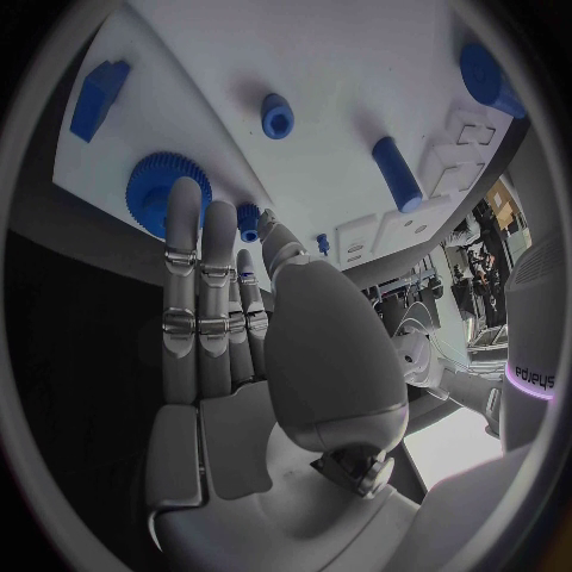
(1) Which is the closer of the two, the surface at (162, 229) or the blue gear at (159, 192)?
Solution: the blue gear at (159, 192)
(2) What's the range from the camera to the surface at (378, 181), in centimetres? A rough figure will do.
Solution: about 12 centimetres
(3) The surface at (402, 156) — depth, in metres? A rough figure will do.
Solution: about 0.07 metres
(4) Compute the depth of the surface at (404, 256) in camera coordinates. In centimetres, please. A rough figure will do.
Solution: about 35 centimetres
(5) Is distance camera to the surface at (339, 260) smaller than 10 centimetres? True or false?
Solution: false
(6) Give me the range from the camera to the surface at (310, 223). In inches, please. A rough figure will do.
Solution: about 6 inches
